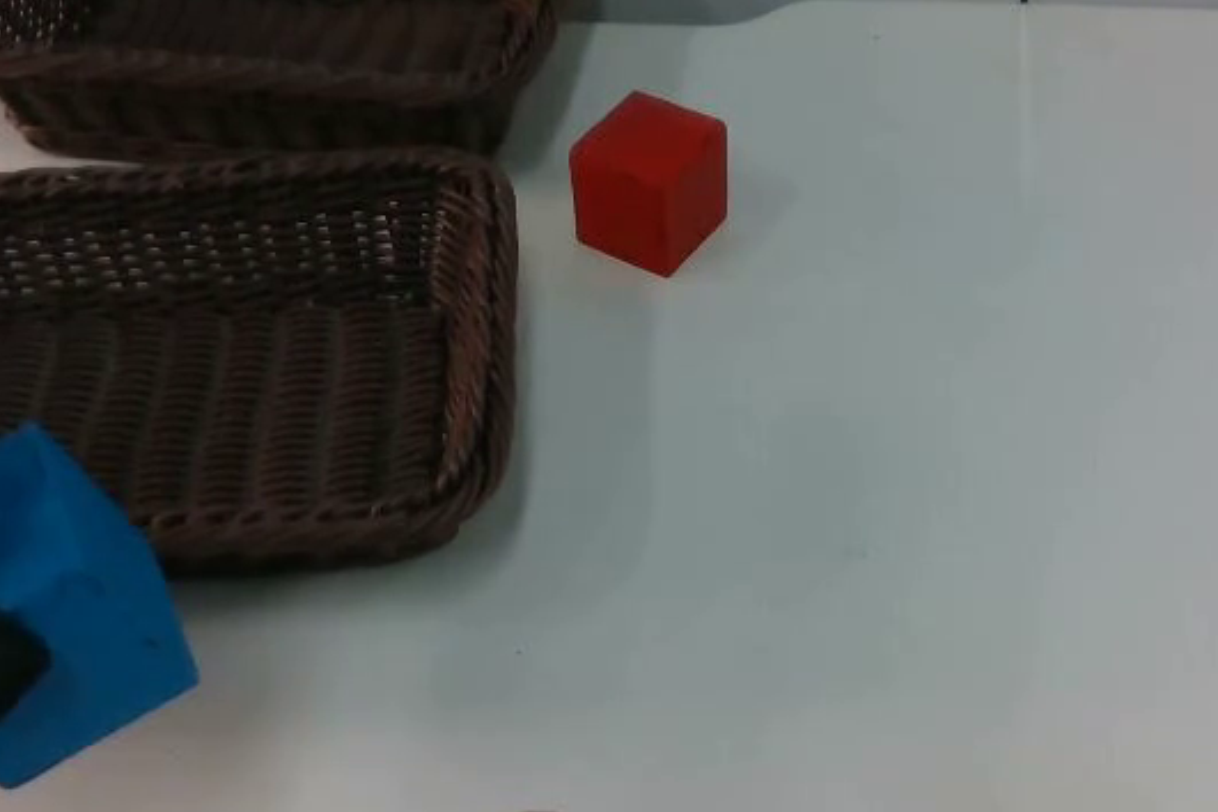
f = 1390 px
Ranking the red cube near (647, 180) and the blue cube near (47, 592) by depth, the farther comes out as the red cube.
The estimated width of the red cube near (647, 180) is 74 mm.
